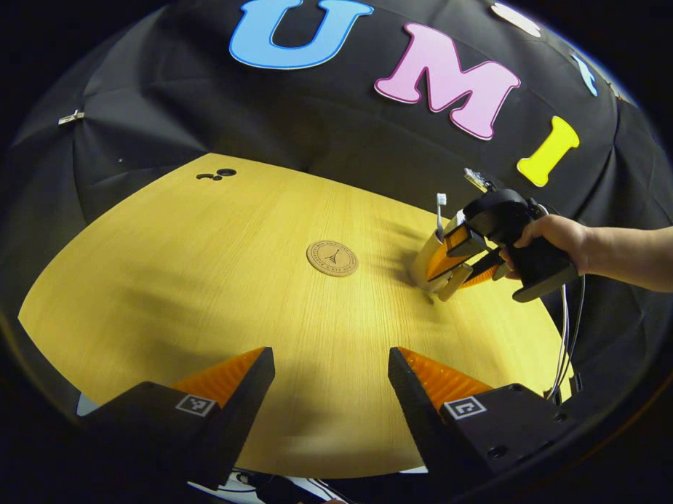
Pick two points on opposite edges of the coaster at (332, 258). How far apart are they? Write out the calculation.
True size ≈ 9.1 cm
Edges: (307, 248), (357, 268)
Apparent size = √((357 - 307)² + (268 - 248)²) = 54 px
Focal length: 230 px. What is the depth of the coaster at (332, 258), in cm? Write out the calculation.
Distance = focal length × true size / apparent size = 230 × 9.1 / 54 = 38.8 cm
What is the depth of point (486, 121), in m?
0.436
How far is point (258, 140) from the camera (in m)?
0.568
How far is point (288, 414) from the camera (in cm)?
17.0
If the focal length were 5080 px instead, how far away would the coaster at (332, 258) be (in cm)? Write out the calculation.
Distance = focal length × true size / apparent size = 5080 × 9.1 / 54 = 856.1 cm
